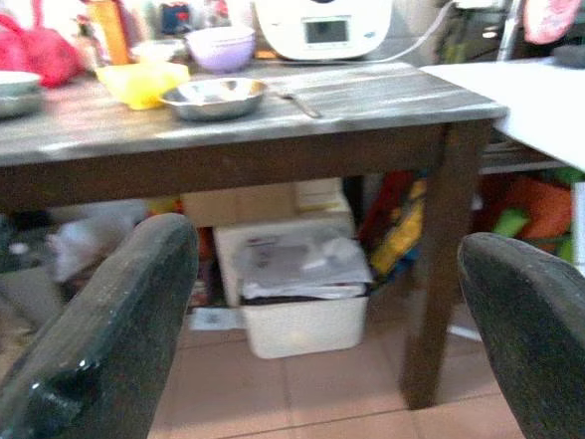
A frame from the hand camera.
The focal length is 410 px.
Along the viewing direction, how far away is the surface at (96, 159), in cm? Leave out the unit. 52.5
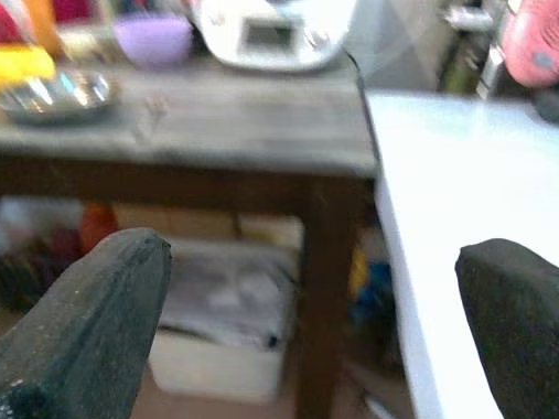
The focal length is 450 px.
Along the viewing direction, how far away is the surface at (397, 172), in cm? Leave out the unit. 44.5
